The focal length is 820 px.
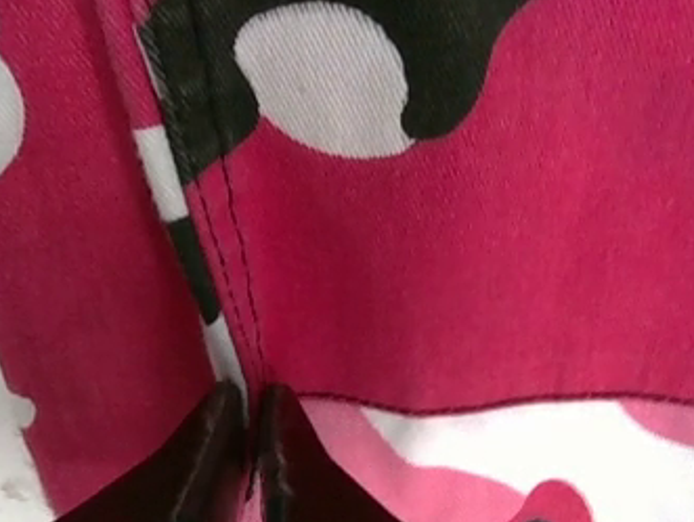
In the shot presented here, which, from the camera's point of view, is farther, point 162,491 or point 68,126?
point 68,126

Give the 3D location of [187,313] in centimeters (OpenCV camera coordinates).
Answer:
(-2.7, 0.9, 13.9)

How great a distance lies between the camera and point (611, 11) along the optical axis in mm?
123

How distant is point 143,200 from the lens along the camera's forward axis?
0.128 m

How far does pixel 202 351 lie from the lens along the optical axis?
143 millimetres

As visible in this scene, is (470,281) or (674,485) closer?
(470,281)

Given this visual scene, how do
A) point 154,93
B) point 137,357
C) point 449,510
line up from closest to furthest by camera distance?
point 154,93, point 137,357, point 449,510

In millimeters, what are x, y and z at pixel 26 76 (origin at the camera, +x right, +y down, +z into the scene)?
(-47, -27, 118)

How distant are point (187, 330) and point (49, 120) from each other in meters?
0.042

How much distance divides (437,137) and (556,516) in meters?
0.087

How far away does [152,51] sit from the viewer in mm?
118

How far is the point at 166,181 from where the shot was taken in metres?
0.127

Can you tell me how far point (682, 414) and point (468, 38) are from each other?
84mm

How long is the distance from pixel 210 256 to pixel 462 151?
4.3 centimetres

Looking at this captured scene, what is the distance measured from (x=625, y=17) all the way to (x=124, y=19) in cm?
7.2

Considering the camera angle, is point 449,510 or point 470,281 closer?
point 470,281

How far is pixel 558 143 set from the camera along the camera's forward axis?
131 mm

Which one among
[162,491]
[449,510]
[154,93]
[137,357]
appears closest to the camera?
[162,491]

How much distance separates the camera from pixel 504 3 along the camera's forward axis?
12.0 centimetres

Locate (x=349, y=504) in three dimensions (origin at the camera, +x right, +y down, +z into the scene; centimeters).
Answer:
(0.0, 2.7, 8.9)

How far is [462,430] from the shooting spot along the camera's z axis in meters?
0.155

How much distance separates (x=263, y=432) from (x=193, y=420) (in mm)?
12

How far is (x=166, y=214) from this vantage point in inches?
5.10
